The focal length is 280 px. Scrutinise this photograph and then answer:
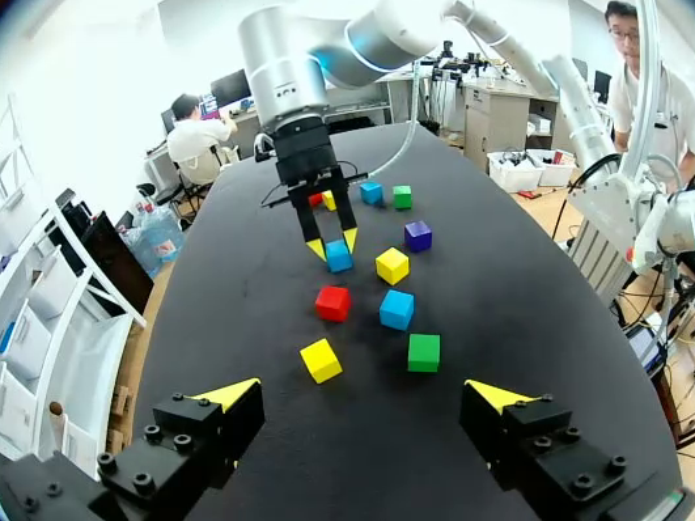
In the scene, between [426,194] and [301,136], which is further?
[426,194]

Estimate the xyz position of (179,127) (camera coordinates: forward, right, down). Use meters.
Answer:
(1.656, -1.287, -1.044)

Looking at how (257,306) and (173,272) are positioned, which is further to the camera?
(173,272)

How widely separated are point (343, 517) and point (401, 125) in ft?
3.279

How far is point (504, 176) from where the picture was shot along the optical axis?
67.29 inches

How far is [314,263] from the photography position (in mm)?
411

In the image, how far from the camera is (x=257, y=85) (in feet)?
0.958

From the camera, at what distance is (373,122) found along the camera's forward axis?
9.355 feet

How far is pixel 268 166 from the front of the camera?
0.758m

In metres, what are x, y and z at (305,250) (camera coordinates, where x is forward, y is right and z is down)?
(0.437, -0.067, -0.016)

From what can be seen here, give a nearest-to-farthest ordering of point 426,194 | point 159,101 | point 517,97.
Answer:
point 426,194 < point 517,97 < point 159,101

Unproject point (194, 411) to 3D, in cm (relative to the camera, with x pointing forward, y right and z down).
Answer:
(6.4, -4.7, 4.4)

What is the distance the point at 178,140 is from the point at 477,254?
2197mm

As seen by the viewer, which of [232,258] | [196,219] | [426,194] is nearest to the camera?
[232,258]

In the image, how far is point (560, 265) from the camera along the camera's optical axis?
1.059ft

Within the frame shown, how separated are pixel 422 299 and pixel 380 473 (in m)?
0.208

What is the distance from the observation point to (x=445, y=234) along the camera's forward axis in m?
0.410

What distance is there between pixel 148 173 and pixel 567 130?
3.990 metres

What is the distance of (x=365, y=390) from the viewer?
0.841 feet

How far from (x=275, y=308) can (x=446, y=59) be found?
2365 mm

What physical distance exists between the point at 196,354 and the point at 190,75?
11.477 feet

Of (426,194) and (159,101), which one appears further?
(159,101)

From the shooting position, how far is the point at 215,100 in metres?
2.278
